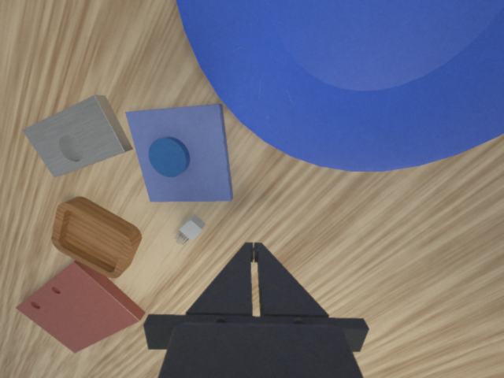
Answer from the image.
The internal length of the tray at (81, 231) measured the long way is 6.8 centimeters.
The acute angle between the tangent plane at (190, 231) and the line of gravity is 88 degrees.
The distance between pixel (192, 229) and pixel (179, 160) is 6.9 centimeters.
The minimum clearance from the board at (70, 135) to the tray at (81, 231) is 2.5 centimeters.
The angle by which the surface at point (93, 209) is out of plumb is 0 degrees.
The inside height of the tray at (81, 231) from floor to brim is 0.8 centimeters.
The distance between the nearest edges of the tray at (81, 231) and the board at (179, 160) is 4.6 centimeters.
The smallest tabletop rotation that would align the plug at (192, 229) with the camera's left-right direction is 45 degrees.
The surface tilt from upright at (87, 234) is 90 degrees.
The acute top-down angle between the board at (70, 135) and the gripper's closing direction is 22 degrees.
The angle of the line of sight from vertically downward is 23 degrees.
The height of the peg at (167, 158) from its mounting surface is 0.8 centimeters.
